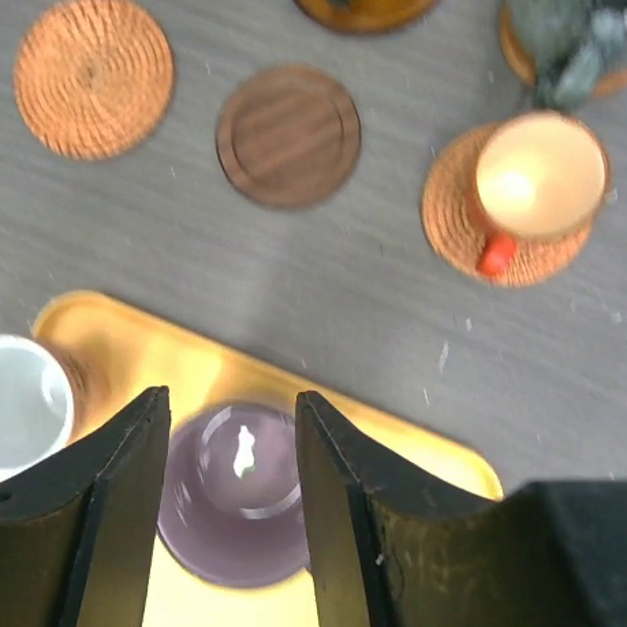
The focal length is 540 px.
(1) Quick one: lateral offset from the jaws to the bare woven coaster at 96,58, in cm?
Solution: Left: 9.0 centimetres
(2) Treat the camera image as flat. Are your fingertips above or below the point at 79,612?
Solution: Above
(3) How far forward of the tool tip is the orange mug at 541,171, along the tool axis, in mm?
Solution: Roughly 152 millimetres
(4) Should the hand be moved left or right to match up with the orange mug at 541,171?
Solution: Right
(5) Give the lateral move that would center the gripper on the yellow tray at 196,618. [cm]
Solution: Left: 2.5 centimetres
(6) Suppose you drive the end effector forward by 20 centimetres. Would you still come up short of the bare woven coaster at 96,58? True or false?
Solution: True
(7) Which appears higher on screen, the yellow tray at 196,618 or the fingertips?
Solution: The fingertips
